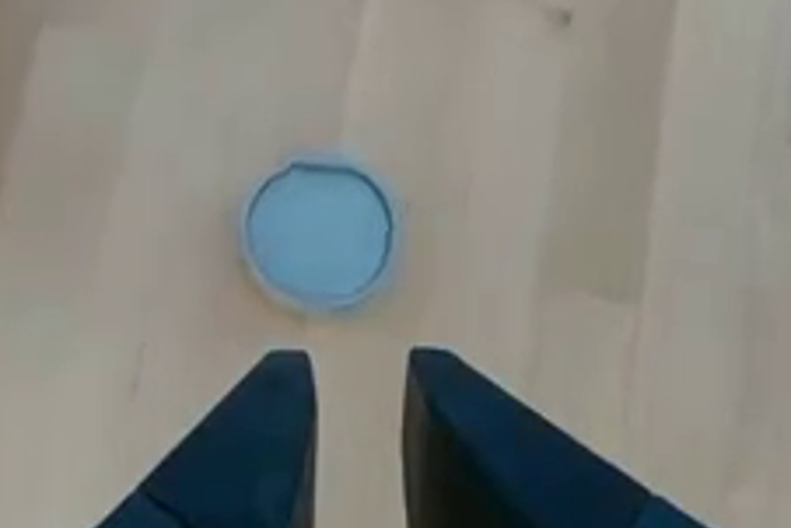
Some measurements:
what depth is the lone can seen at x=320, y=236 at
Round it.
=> Around 47 cm
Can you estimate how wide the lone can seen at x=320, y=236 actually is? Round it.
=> Around 6 cm
